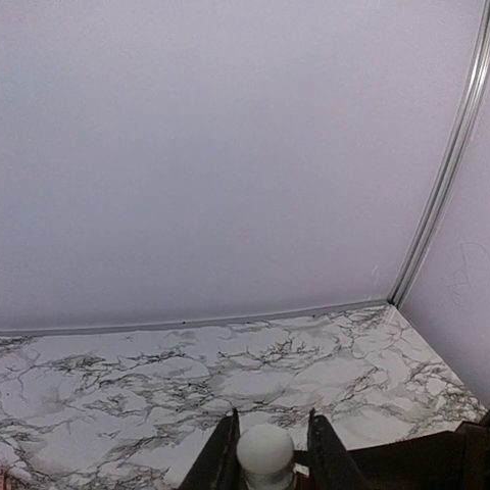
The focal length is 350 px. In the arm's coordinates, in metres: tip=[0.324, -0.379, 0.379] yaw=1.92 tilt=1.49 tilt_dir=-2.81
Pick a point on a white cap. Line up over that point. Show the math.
White cap: at (266, 448)
Where the gripper would land: below the image
Gap right in the image ≈ -0.003 m
Gap up in the image ≈ -0.009 m (measured in the arm's xy plane; from this camera angle, the point appears above the landing spot)
Image right, in the arm's axes = (cos(yaw), sin(yaw)) = (cos(1.92), sin(1.92)) = (-0.342, 0.940)
Image up, in the arm's axes = (-sin(yaw), cos(yaw)) = (-0.940, -0.342)
Move = gap right · image right + gap up · image up = -0.003 · (-0.342, 0.940) + (-0.009) · (-0.940, -0.342) = (0.009, 0.000) m
New position = tip + move = (0.324, -0.379) + (0.009, 0.000) = (0.333, -0.379) m
Distance to move = √(0.009² + 0.000²) = 0.009 m
Lined up already (within 0.02 m)? 0.009 < 0.02, so yes
